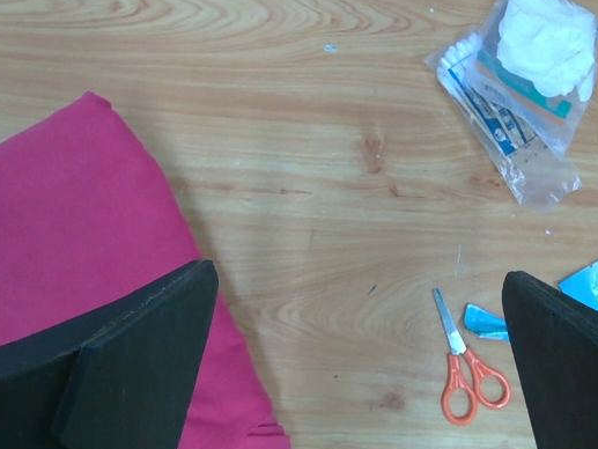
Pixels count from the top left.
<question>What's the approach distance from the fingertips to the pink cloth at [24, 230] in centimetres? No need to be exact. Tell me briefly.</question>
<answer>It's 8 cm.</answer>
<question>Which way is the pink cloth at [24, 230], left or right of the gripper jaws? Tell me briefly.</question>
<answer>Confirmed: left.</answer>
